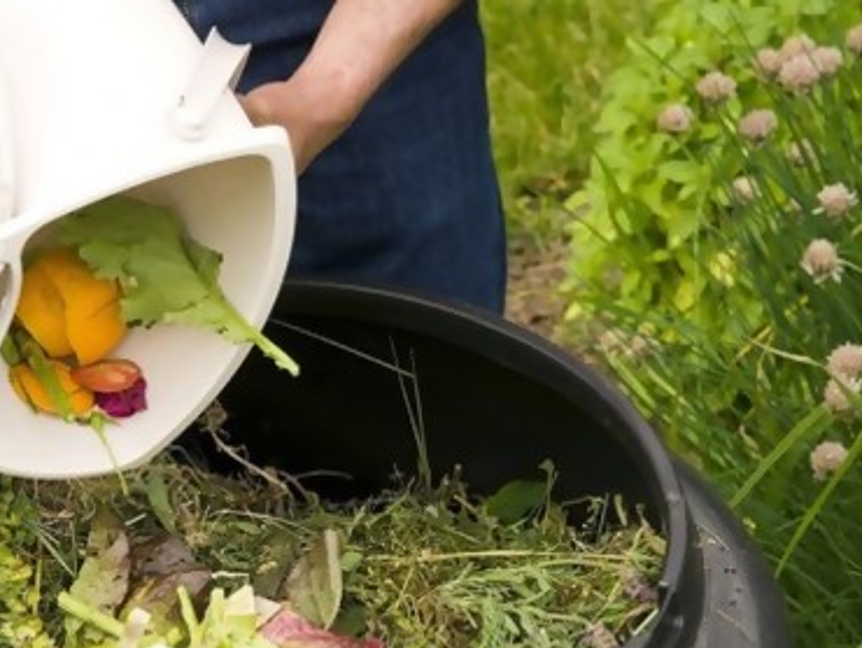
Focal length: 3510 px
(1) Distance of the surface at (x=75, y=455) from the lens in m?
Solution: about 1.93 m
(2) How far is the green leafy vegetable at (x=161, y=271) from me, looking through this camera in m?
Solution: about 1.87 m
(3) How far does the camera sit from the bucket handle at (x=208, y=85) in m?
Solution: about 1.79 m
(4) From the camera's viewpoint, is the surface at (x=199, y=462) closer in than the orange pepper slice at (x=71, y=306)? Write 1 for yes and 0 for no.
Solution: 0
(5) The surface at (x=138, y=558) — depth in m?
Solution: about 2.03 m
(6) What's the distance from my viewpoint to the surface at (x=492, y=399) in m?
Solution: about 2.06 m
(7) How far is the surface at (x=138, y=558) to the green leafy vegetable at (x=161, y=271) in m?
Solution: about 0.23 m
